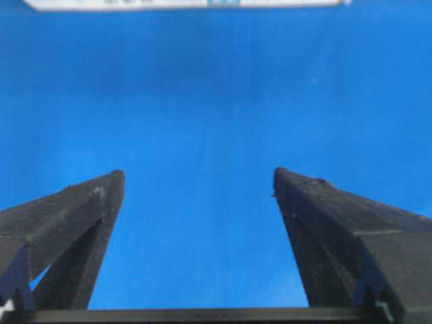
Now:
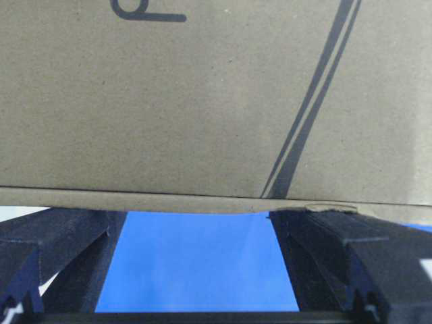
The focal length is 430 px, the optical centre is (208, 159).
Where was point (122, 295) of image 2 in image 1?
[35, 174]
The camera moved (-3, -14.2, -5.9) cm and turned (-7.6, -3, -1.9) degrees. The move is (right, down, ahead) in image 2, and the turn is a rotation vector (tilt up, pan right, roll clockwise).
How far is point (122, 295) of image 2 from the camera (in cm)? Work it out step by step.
In image 1: (35, 174)
Lens distortion: small
Without the rotation = (35, 174) rotated by (7.6, 3, 1.9) degrees = (60, 112)
Shift in y = 112 - 295 = -183 px
Pixels from centre = 112 - 159 = -47 px
Depth = (focal length * move down - pixels from centre * move ahead) / shift = (430 * (-14.2) - (-47) * (-5.9)) / (-183) = (-6106 - 277.3) / (-183) = -6383.3 / (-183) = 34.9 cm
